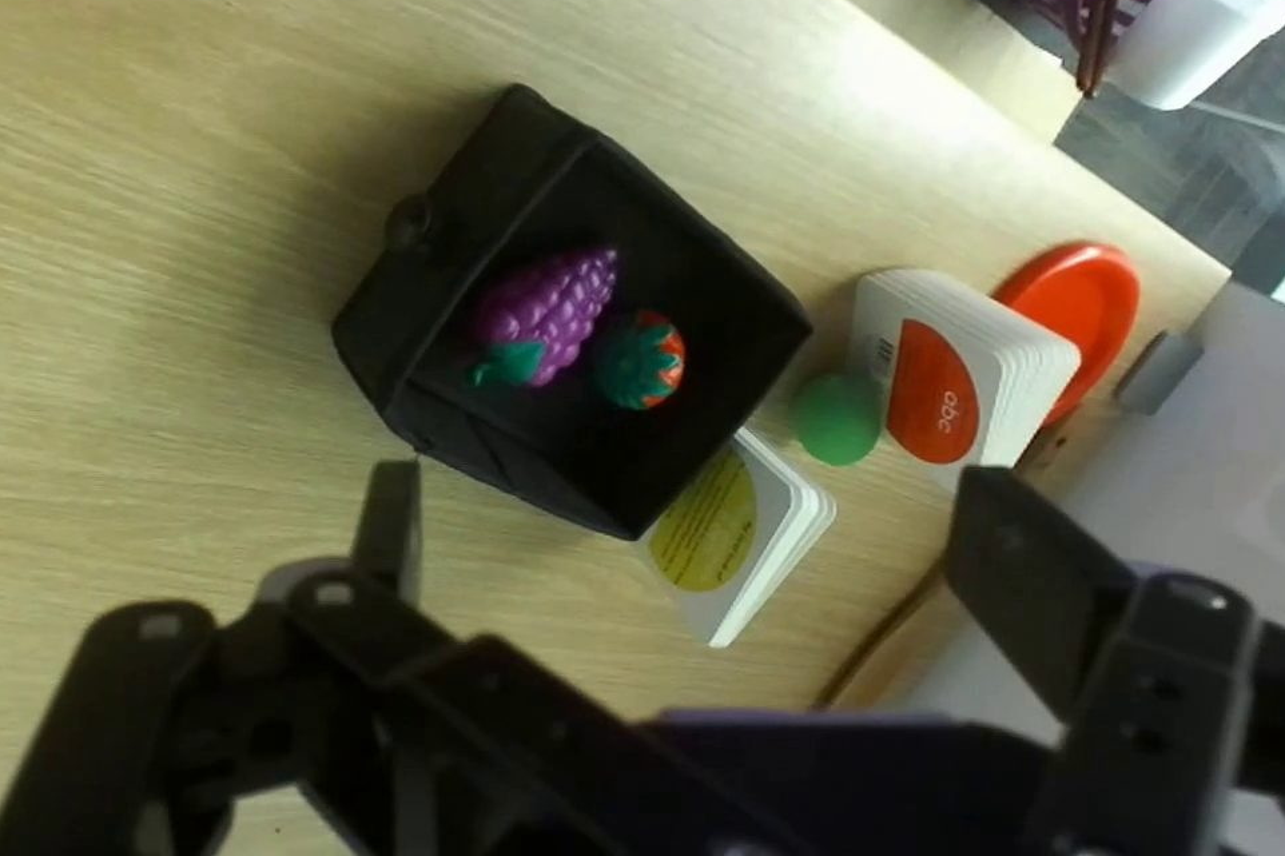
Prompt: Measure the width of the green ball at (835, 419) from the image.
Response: 50 mm

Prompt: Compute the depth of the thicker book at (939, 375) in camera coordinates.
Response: 504 mm

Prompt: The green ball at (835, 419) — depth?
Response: 544 mm

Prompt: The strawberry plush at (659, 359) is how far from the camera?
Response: 447 mm

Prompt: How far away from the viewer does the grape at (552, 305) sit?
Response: 410 mm

